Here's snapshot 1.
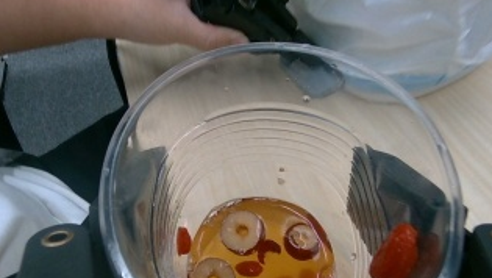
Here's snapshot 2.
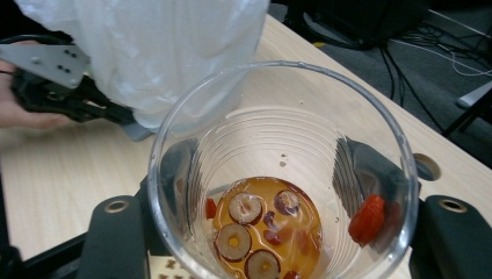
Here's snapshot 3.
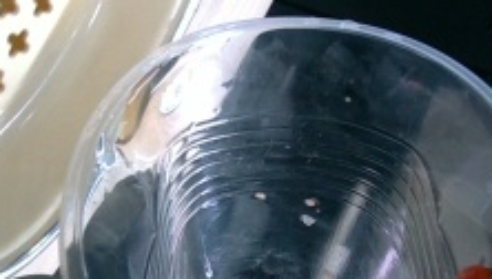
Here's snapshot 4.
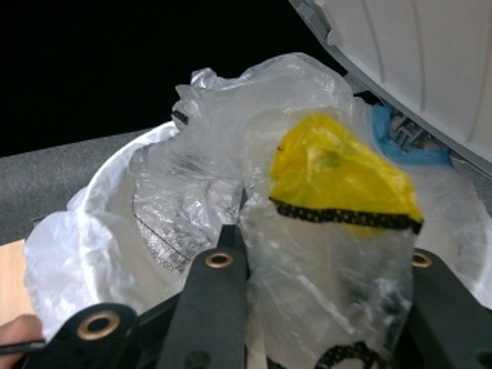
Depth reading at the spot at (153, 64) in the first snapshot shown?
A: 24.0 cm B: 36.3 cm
B

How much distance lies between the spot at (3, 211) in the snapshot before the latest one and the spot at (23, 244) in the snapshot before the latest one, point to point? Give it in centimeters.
1.0 cm

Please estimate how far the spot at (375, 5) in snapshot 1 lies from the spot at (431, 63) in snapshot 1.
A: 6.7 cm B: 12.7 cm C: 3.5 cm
A

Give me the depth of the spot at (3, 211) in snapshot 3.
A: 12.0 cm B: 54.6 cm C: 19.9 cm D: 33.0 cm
A

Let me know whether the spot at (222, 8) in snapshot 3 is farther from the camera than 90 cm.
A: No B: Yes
A

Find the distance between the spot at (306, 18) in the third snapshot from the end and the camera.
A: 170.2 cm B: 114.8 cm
A

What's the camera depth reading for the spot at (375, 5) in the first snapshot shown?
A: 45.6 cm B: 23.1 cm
B

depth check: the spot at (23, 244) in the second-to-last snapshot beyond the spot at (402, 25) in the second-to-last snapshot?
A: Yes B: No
B

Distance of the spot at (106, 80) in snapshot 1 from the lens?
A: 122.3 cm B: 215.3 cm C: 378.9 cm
A

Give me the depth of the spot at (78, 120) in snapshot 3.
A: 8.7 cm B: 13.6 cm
B

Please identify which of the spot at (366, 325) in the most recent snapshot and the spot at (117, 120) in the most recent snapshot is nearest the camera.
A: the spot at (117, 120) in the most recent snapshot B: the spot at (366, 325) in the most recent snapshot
B

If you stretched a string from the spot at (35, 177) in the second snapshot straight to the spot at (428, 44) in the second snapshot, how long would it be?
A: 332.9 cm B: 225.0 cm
B

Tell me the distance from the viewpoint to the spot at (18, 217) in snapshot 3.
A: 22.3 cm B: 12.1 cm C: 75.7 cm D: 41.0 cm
B

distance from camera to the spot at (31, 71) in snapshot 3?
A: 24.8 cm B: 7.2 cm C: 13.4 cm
C

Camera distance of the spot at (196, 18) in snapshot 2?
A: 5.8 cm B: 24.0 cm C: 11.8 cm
B

